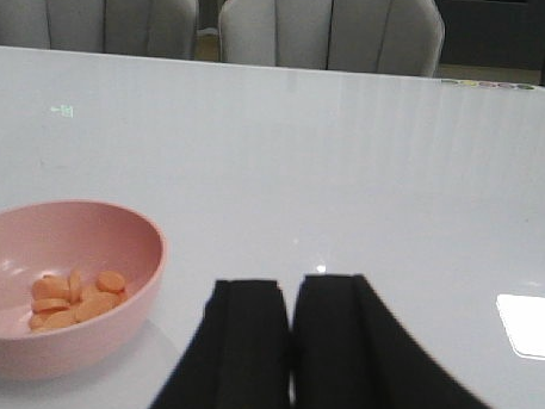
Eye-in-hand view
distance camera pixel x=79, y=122 67.0 cm.
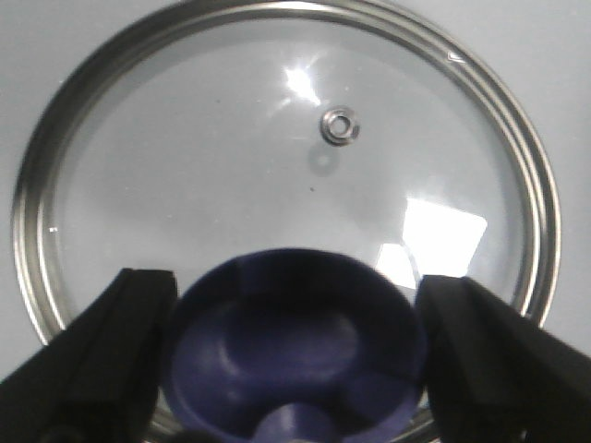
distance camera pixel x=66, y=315 15.7 cm.
